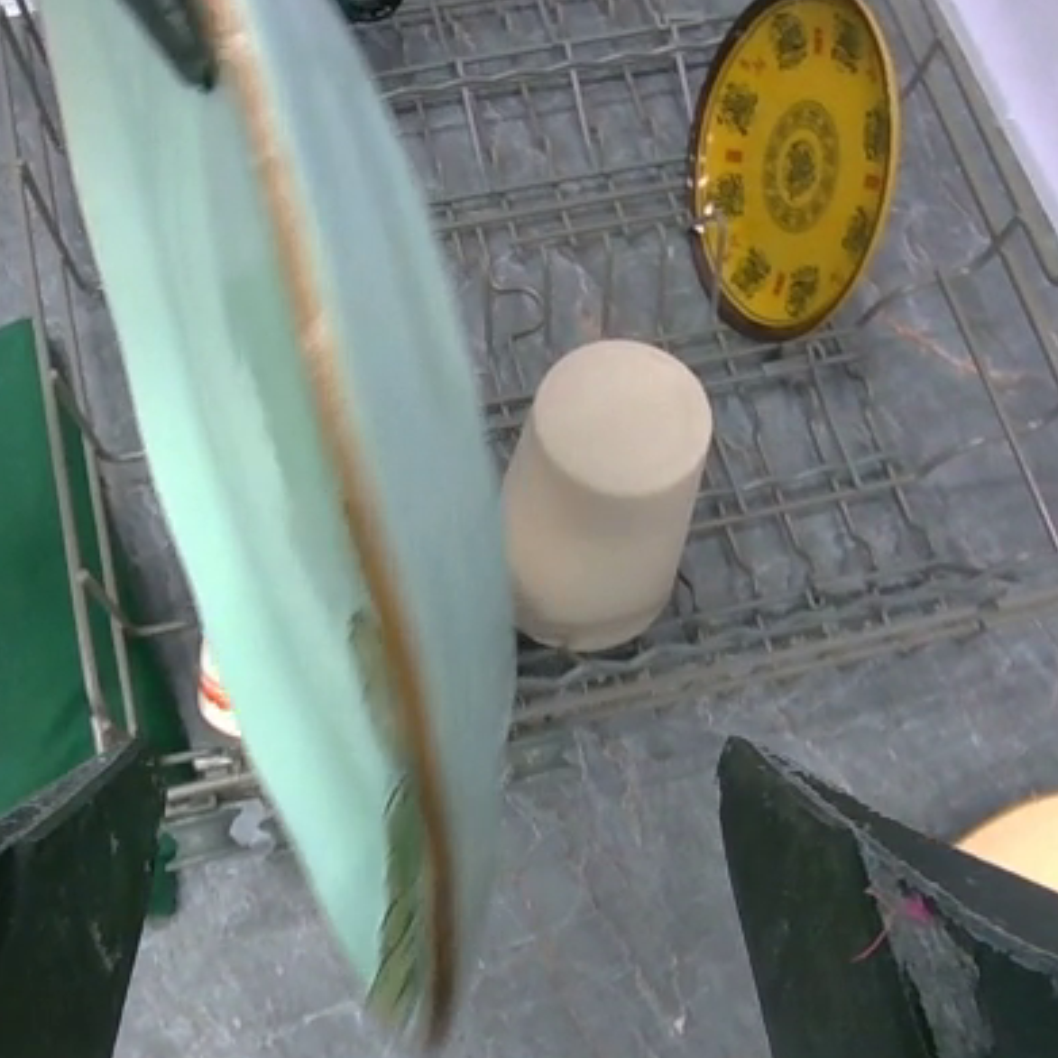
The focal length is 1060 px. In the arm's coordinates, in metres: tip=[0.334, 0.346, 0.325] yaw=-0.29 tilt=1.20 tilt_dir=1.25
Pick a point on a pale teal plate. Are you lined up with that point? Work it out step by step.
Pale teal plate: at (369, 769)
Where the gripper would land, going straight down: (439, 772)
Offset right in the image ~ -0.009 m
Offset up in the image ~ 0.009 m
Image right, in the arm's axes = (cos(yaw), sin(yaw)) = (cos(-0.29), sin(-0.29)) = (0.958, -0.286)
Image up, in the arm's axes = (-sin(yaw), cos(yaw)) = (0.286, 0.958)
Move = offset right * image right + offset up * image up = -0.009 * (0.958, -0.286) + 0.009 * (0.286, 0.958) = (-0.006, 0.011) m
Goal = tip + move = (0.334, 0.346) + (-0.006, 0.011) = (0.328, 0.357) m
Length of the move = sqrt((-0.006)**2 + 0.011**2) = 0.013 m
Lined up (within 0.02 m)? 0.013 < 0.02, so yes
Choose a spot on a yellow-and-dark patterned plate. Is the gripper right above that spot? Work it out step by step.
Yellow-and-dark patterned plate: at (796, 128)
Where the gripper would land, going straight down: (439, 772)
Offset right in the image ~ 0.179 m
Offset up in the image ~ 0.337 m
Image right, in the arm's axes = (cos(yaw), sin(yaw)) = (cos(-0.29), sin(-0.29)) = (0.958, -0.286)
Image up, in the arm's axes = (-sin(yaw), cos(yaw)) = (0.286, 0.958)
Move = offset right * image right + offset up * image up = 0.179 * (0.958, -0.286) + 0.337 * (0.286, 0.958) = (0.268, 0.272) m
Goal = tip + move = (0.334, 0.346) + (0.268, 0.272) = (0.602, 0.618) m
Length of the move = sqrt(0.268**2 + 0.272**2) = 0.382 m
Lined up (within 0.02 m)? 0.382 >= 0.02, so no
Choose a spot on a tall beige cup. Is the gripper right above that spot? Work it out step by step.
Tall beige cup: at (604, 472)
Where the gripper would land, going straight down: (439, 772)
Offset right in the image ~ 0.067 m
Offset up in the image ~ 0.133 m
Image right, in the arm's axes = (cos(yaw), sin(yaw)) = (cos(-0.29), sin(-0.29)) = (0.958, -0.286)
Image up, in the arm's axes = (-sin(yaw), cos(yaw)) = (0.286, 0.958)
Move = offset right * image right + offset up * image up = 0.067 * (0.958, -0.286) + 0.133 * (0.286, 0.958) = (0.102, 0.108) m
Goal = tip + move = (0.334, 0.346) + (0.102, 0.108) = (0.436, 0.454) m
Length of the move = sqrt(0.102**2 + 0.108**2) = 0.149 m
Lined up (within 0.02 m)? 0.149 >= 0.02, so no
